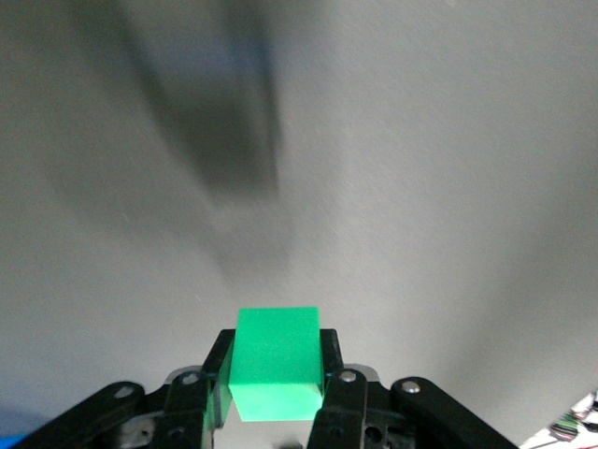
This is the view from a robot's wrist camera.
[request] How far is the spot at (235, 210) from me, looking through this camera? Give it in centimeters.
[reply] 19.4 centimetres
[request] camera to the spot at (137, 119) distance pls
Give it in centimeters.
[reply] 15.5 centimetres
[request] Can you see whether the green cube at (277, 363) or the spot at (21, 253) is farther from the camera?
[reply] The spot at (21, 253)
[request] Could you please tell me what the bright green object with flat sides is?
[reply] It is a cube-shaped block.
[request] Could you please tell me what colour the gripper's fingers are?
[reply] The gripper's fingers are black.
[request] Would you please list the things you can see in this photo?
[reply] I can see a black gripper, a green block, a plain grey surface with a dark shadow on it, a bit of something blue at the lower left, and part of a patterned white item at the lower right.
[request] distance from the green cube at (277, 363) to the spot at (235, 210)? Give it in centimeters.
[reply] 8.9 centimetres
